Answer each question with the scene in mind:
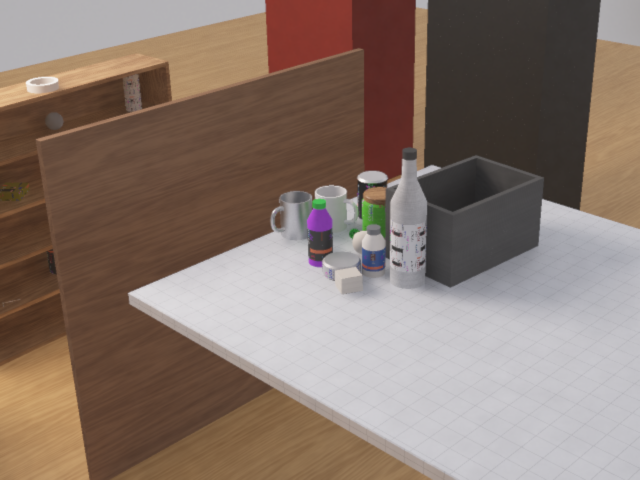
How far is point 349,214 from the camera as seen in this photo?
2.431 meters

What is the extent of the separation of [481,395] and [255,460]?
1086 mm

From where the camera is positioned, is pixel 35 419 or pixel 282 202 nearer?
pixel 282 202

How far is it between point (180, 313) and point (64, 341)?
1.362 m

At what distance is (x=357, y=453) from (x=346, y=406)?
3.314 feet

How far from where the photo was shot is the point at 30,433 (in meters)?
2.769

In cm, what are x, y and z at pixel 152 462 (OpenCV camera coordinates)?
(-45.7, 60.7, 263.8)

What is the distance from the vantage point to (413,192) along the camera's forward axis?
1.990 metres

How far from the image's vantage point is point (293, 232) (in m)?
2.294

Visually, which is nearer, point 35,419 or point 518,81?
point 35,419

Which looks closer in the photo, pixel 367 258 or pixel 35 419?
pixel 367 258

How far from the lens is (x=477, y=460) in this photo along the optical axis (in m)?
1.546

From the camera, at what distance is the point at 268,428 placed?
2.764 meters

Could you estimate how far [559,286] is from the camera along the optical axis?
2064mm

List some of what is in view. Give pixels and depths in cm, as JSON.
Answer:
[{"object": "block", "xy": [348, 280], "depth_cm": 204.4}]

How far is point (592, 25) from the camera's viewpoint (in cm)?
345.1

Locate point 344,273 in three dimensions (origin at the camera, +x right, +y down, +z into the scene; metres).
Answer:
(0.052, 0.071, 2.059)

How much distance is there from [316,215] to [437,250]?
0.908ft
